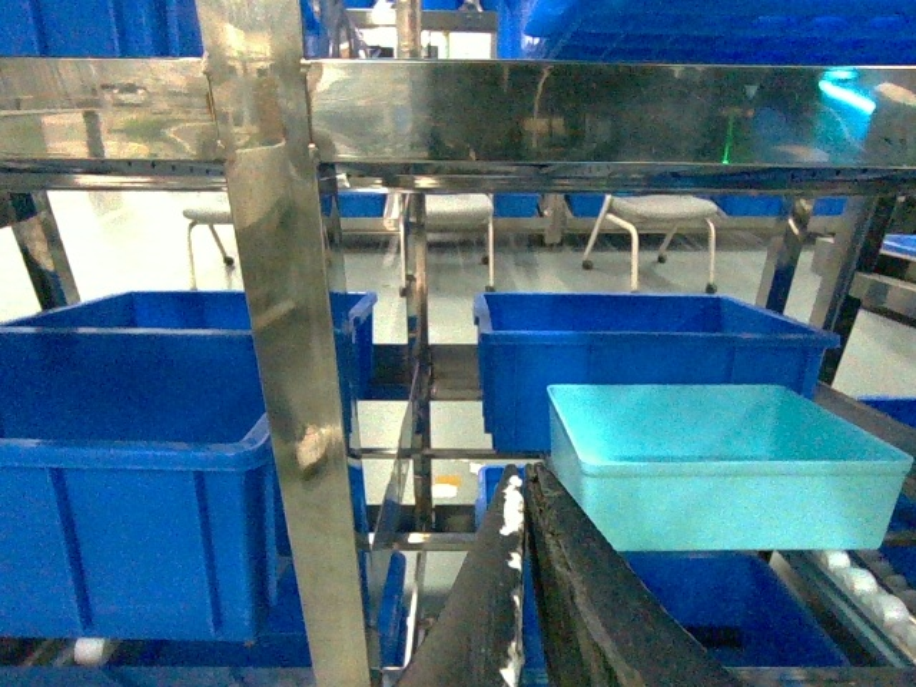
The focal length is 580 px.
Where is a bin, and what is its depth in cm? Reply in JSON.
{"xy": [517, 349], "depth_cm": 74.6}
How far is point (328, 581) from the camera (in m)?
0.324
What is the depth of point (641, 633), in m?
0.064
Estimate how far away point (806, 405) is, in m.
0.708
